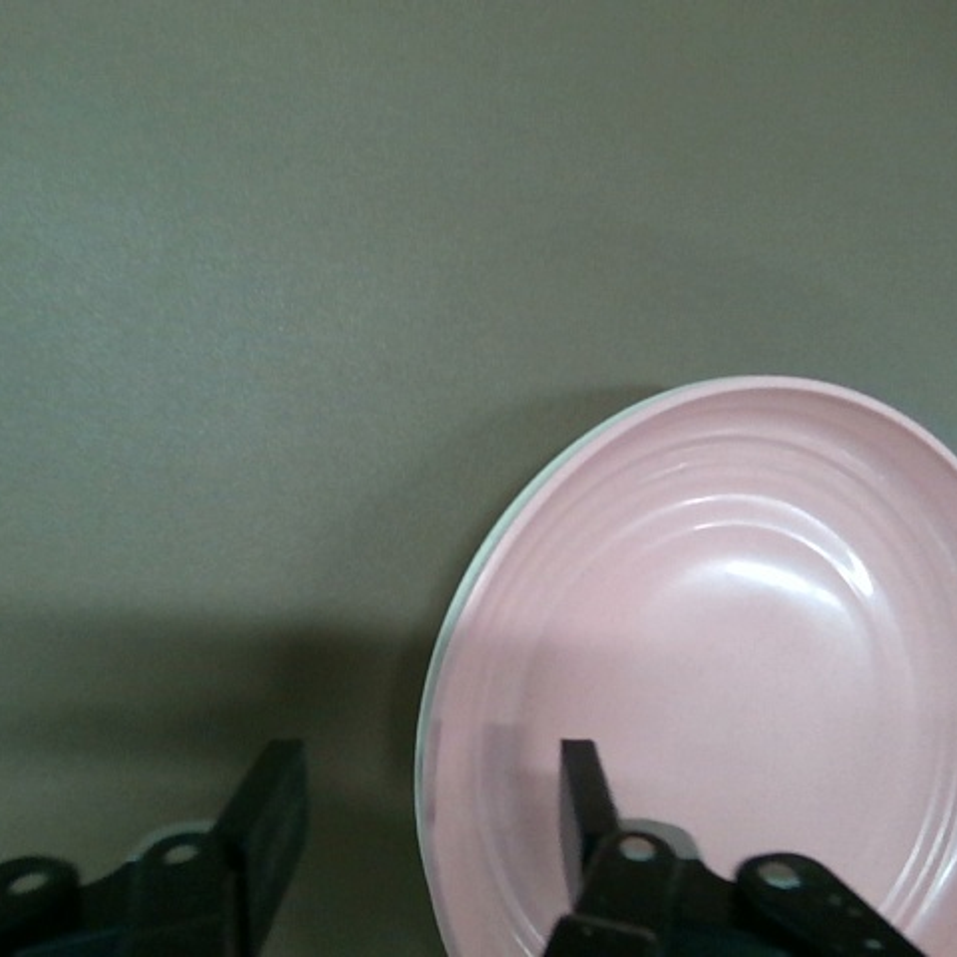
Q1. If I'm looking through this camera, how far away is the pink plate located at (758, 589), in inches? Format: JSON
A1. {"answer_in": 9}

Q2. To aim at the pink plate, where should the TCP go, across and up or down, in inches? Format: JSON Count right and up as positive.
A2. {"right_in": 4, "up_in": 1}

